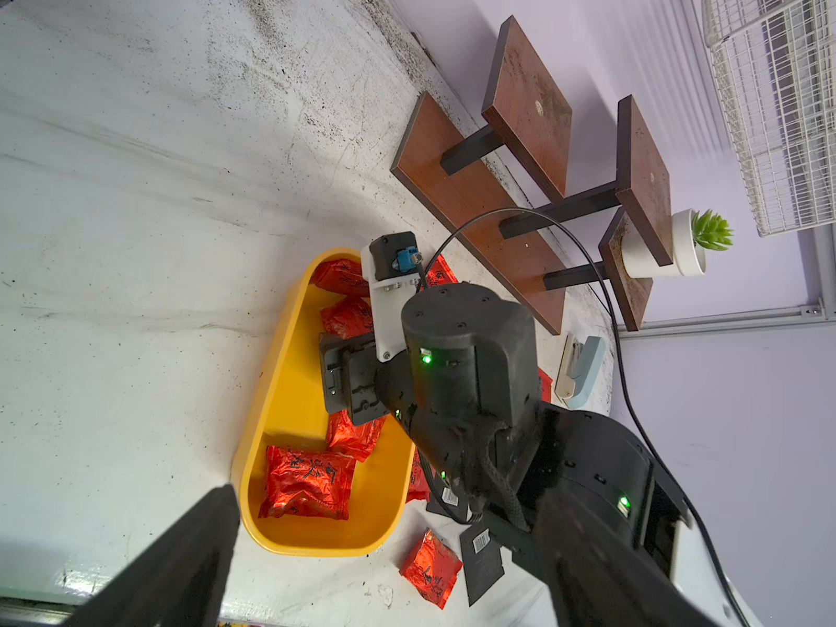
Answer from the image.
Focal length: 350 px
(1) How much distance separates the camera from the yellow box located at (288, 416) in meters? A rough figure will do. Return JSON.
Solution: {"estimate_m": 0.34}
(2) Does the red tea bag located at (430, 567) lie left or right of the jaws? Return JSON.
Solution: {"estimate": "right"}
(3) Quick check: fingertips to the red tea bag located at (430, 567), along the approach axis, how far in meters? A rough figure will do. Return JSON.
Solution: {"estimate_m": 0.18}
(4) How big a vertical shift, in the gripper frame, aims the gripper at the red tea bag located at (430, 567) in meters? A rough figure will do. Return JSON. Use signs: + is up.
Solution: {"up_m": -0.35}
